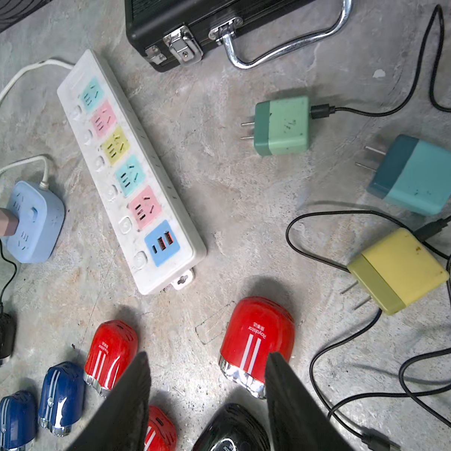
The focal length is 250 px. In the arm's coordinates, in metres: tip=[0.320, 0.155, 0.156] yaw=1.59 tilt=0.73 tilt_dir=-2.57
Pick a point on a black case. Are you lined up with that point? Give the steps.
Black case: pixel (153, 17)
Going straight down, the gripper lands at: (270, 310)
Error right in the picture ≈ -0.095 m
Error up in the picture ≈ 0.255 m
Picture right, in the arm's axes = (cos(yaw), sin(yaw)) = (cos(1.59), sin(1.59)) = (-0.019, 1.000)
Picture up, in the arm's axes = (-sin(yaw), cos(yaw)) = (-1.000, -0.019)
Move = error right × picture right + error up × picture up = -0.095 × (-0.019, 1.000) + 0.255 × (-1.000, -0.019) = (-0.253, -0.100) m
Target = tip + move = (0.320, 0.155) + (-0.253, -0.100) = (0.067, 0.055) m
Length of the move = √((-0.253)² + (-0.100)²) = 0.272 m
Lined up (within 0.02 m)? 0.272 ≥ 0.02, so no
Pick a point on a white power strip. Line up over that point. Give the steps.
White power strip: pixel (160, 241)
Going straight down, the gripper lands at: (270, 310)
Error right in the picture ≈ -0.108 m
Error up in the picture ≈ 0.055 m
Picture right, in the arm's axes = (cos(yaw), sin(yaw)) = (cos(1.59), sin(1.59)) = (-0.019, 1.000)
Picture up, in the arm's axes = (-sin(yaw), cos(yaw)) = (-1.000, -0.019)
Move = error right × picture right + error up × picture up = -0.108 × (-0.019, 1.000) + 0.055 × (-1.000, -0.019) = (-0.053, -0.109) m
Target = tip + move = (0.320, 0.155) + (-0.053, -0.109) = (0.267, 0.046) m
Length of the move = √((-0.053)² + (-0.109)²) = 0.121 m
Lined up before the move (within 0.02 m)? 0.121 ≥ 0.02, so no
